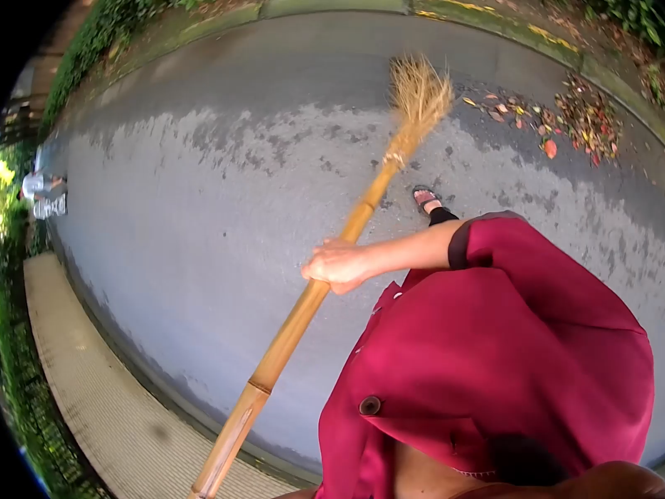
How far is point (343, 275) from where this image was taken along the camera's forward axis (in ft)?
1.12

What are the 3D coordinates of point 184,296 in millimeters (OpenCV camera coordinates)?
(-1214, 357, 1812)

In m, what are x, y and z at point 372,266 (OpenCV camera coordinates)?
(0.050, 0.022, 0.325)

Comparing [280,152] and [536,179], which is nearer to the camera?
[536,179]

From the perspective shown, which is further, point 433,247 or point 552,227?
point 552,227

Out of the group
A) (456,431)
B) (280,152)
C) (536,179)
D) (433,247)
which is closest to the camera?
(456,431)

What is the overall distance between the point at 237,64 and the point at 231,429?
73.94 inches

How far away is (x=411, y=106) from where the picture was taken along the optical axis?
0.76 m

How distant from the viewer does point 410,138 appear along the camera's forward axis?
0.61 meters

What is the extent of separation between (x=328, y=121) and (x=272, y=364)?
116.9 cm

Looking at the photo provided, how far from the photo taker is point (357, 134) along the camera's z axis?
1.13m

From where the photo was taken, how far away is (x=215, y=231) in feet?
4.95

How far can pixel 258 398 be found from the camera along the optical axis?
268 mm

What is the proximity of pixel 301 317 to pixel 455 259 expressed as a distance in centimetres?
21.1

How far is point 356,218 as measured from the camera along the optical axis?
17.65 inches

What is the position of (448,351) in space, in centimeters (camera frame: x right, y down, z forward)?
(8.3, 7.4, 16.2)

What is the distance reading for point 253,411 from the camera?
258mm

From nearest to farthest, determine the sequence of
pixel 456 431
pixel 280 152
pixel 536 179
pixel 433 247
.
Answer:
1. pixel 456 431
2. pixel 433 247
3. pixel 536 179
4. pixel 280 152

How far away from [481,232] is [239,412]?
13.64 inches

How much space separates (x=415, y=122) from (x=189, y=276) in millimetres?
1779

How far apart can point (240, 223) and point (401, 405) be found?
4.630 feet

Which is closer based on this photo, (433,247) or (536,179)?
(433,247)

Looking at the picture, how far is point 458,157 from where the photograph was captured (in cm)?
100.4
